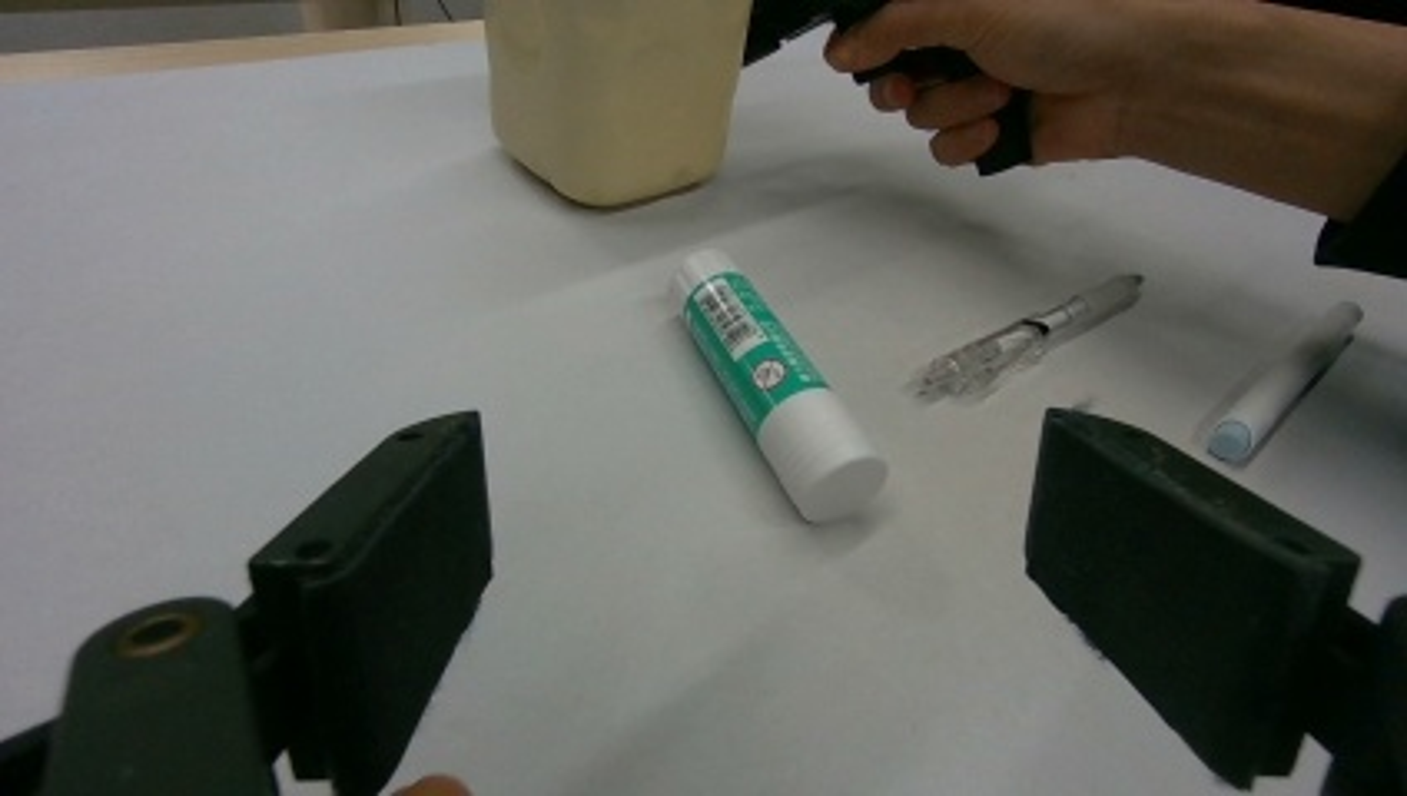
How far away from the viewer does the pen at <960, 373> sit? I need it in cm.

around 24 centimeters

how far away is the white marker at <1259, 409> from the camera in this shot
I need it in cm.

around 25 centimeters

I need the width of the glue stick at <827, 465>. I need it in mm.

around 24 millimeters

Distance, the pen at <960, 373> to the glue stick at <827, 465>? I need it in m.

around 0.09 meters

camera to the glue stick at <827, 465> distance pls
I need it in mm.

around 181 millimeters

